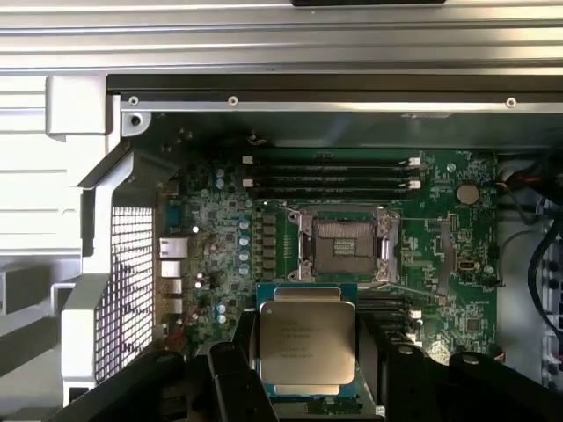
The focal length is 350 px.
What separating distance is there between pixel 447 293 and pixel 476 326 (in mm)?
42

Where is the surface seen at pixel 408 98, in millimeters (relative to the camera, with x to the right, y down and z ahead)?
(63, -58, 171)

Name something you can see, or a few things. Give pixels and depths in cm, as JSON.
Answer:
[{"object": "green motherboard", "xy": [210, 237], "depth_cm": 32.6}, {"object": "cpu", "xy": [308, 346], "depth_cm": 13.6}, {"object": "empty processor socket", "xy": [347, 246], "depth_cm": 31.7}]

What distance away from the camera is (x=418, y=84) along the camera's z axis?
0.558ft

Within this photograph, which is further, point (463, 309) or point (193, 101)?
point (463, 309)

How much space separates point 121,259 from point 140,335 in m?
0.07

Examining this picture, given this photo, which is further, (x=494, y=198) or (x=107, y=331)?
(x=494, y=198)

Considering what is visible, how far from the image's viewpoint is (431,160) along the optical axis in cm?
32.2

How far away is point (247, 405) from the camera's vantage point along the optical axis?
0.07m

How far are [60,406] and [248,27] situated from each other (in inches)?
16.55

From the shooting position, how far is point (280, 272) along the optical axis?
0.32m

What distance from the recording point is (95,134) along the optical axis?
0.17 meters

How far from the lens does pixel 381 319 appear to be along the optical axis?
318 mm

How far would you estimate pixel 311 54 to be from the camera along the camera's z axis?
0.35 metres

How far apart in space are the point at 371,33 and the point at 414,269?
0.24 meters

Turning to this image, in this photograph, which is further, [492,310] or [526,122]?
[492,310]

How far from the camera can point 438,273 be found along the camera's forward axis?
1.057 ft

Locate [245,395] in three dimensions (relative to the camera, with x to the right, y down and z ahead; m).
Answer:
(-0.008, 0.041, 0.079)
